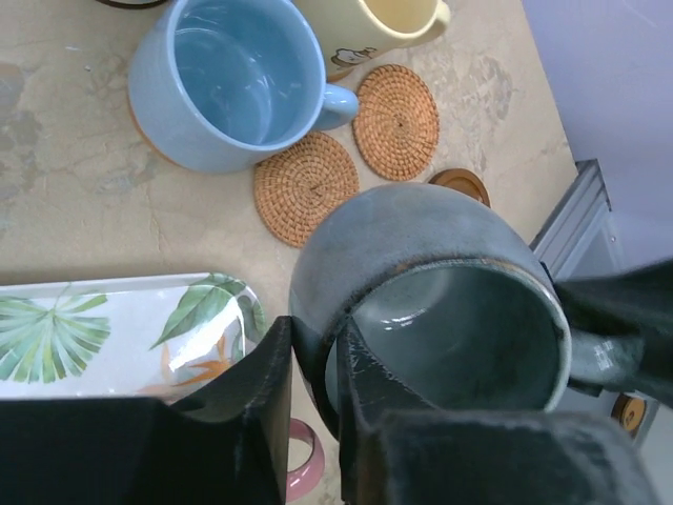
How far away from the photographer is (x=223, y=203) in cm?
31.0

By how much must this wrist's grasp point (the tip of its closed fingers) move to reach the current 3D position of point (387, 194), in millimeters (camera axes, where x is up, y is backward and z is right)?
(46, 6, 24)

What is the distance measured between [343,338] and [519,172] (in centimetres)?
48.0

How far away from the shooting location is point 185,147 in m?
0.244

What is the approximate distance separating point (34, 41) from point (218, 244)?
0.163 metres

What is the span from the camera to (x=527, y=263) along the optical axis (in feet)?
0.409

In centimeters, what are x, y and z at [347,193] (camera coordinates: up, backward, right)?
(5.6, -36.7, 0.5)

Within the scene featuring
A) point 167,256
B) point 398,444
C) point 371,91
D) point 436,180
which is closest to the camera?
point 398,444

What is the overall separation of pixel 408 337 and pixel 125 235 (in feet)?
0.667

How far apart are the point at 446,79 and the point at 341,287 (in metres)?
0.383

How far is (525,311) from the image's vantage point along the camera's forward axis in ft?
0.476

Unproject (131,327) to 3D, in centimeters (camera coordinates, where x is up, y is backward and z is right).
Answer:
(-4.9, -27.7, -14.3)

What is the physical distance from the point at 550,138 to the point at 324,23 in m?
0.406

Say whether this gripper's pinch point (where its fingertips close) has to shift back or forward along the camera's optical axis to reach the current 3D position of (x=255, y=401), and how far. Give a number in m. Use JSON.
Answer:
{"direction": "back", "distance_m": 0.075}

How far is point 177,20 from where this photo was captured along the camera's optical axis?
0.194 metres

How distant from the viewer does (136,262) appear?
0.917 ft

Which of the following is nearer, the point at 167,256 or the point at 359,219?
the point at 359,219

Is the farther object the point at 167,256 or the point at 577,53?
the point at 577,53

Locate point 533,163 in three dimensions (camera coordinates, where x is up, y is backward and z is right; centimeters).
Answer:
(12.1, -53.3, 25.2)

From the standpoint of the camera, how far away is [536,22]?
51.2 centimetres

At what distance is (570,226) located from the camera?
0.586 metres

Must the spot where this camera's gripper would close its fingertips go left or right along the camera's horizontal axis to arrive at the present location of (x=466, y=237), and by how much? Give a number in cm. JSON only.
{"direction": "right", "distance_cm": 4.5}

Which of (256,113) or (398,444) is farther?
(256,113)

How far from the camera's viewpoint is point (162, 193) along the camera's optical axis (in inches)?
11.20

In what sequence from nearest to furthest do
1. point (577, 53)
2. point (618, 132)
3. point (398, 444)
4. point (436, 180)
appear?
point (398, 444), point (436, 180), point (577, 53), point (618, 132)

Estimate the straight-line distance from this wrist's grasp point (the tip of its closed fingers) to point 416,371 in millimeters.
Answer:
57

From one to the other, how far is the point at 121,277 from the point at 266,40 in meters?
0.185
